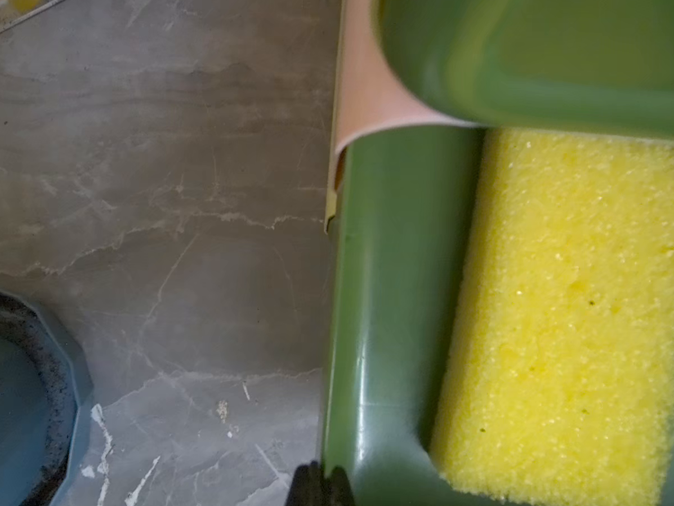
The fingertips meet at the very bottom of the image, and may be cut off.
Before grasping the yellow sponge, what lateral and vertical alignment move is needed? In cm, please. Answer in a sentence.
In the wrist camera view, aligning the jaws with the yellow sponge takes a move of 8.5cm right and 1.9cm up.

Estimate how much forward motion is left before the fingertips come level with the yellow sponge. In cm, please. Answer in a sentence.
The forward offset of the yellow sponge from the gripper's fingertips along the gripper's axis is 3.9cm.

